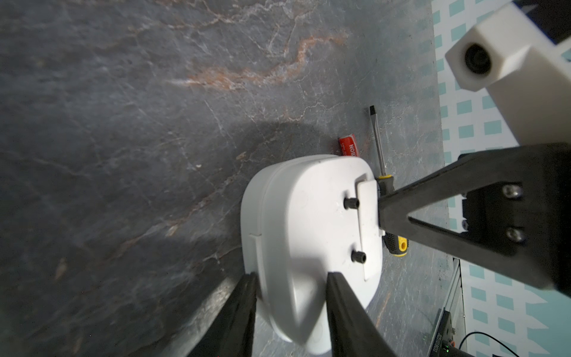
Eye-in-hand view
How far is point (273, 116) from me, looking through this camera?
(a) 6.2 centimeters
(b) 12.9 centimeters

(b) 12.9 centimeters

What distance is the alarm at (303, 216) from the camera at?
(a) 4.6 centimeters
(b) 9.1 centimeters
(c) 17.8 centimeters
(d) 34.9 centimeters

(b) 9.1 centimeters

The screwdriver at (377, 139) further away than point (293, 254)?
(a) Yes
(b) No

(a) Yes

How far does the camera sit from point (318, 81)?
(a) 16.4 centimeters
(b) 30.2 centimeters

(a) 16.4 centimeters

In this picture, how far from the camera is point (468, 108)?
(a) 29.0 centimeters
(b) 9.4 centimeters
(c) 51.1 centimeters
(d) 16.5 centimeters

(c) 51.1 centimeters

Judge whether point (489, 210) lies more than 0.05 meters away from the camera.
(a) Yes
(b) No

(a) Yes

